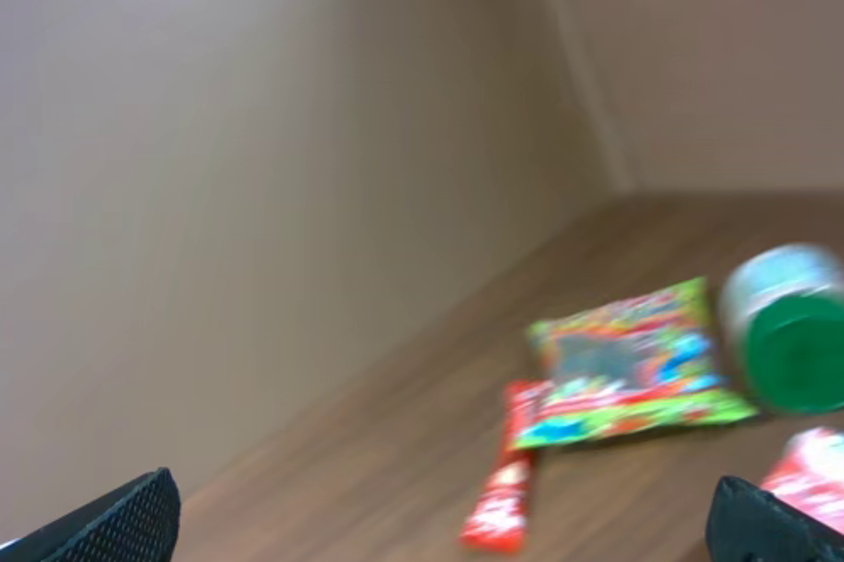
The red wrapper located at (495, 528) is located 26.6 centimeters from the end effector's fingertips.
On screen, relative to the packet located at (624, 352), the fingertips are lower.
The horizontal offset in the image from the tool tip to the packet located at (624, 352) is 12.8 centimeters right.
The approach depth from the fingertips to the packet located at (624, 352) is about 27.3 centimeters.
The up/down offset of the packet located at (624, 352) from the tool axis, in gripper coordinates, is 12.8 centimeters down.
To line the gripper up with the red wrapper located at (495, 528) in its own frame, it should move 3.1 centimeters right and 19.7 centimeters down.
